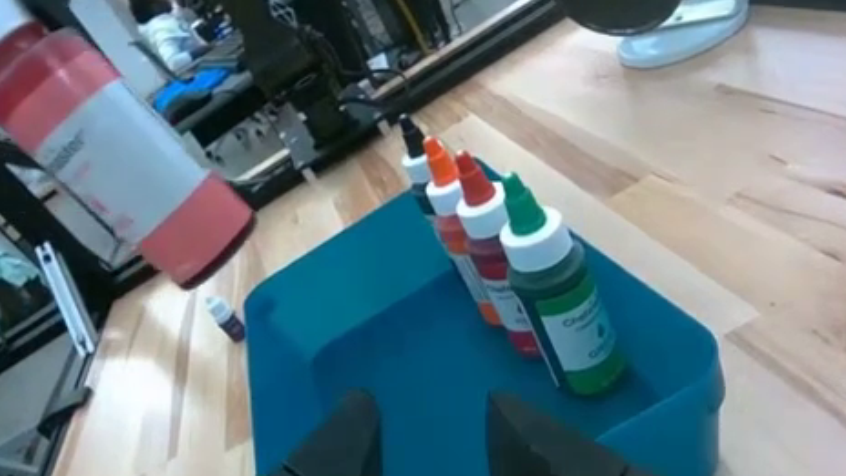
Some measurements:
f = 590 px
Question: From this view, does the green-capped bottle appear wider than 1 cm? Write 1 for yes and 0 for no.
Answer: 1

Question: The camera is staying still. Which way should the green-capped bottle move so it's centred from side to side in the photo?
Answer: Left.

